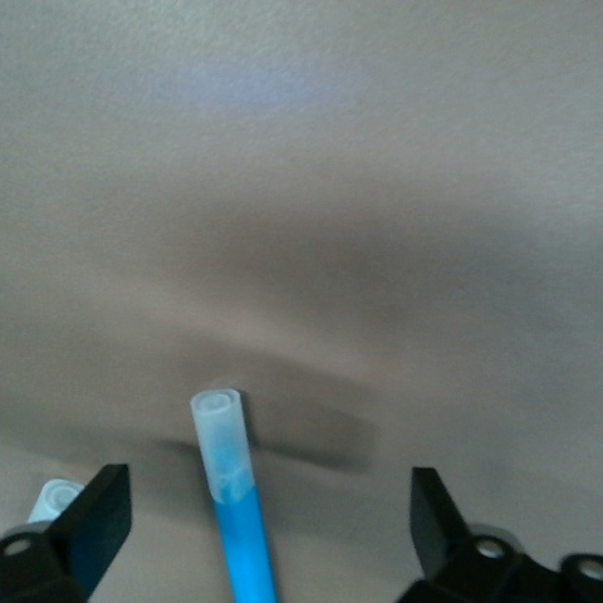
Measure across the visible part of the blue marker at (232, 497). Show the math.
Actual size: about 1.5 cm
Edge pixels: (213, 501), (257, 493)
Size in pixels = sqrt((257 - 213)^2 + (501 - 493)^2) = 45 px
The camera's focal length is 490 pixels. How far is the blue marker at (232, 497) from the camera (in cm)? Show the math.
Depth = focal length * actual size / size in pixels = 490 * 1.5 / 45 = 16.3 cm
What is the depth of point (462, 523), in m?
0.117
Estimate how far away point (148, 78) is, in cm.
12.4
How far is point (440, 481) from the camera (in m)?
0.136
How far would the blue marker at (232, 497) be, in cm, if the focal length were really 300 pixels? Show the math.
Depth = focal length * actual size / size in pixels = 300 * 1.5 / 45 = 10.0 cm
